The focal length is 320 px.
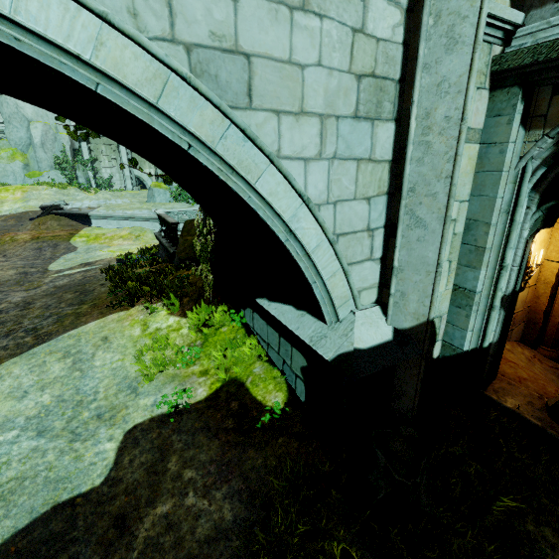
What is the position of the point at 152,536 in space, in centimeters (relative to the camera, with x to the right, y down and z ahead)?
(-152, 309, 380)

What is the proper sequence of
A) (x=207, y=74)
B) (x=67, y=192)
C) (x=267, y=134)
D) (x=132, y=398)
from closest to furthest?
(x=207, y=74), (x=267, y=134), (x=132, y=398), (x=67, y=192)

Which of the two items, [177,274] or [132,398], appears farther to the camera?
[177,274]

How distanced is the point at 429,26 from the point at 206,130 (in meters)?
2.51

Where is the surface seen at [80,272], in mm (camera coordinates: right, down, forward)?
(-7877, -268, 12860)

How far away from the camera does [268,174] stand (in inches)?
128

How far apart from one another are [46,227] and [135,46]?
21490 millimetres

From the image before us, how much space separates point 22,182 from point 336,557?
38.1 m

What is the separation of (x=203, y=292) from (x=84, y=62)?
589cm

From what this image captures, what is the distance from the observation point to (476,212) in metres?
4.46

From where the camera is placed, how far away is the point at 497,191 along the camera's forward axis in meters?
4.17

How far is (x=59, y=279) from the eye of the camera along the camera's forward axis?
12265 millimetres

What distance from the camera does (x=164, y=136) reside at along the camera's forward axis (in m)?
2.88

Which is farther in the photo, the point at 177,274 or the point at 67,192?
the point at 67,192

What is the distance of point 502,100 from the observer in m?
3.96

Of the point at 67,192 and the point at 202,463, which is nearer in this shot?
the point at 202,463

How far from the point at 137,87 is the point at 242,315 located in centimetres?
504

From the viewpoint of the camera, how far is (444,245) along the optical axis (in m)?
3.78

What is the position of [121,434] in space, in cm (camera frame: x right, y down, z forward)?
(-254, 250, 515)

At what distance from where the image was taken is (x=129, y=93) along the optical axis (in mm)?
2573

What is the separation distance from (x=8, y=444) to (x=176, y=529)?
130 inches

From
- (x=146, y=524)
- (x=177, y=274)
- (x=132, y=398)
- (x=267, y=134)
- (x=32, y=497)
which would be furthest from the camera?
(x=177, y=274)

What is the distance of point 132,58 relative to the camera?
247 cm
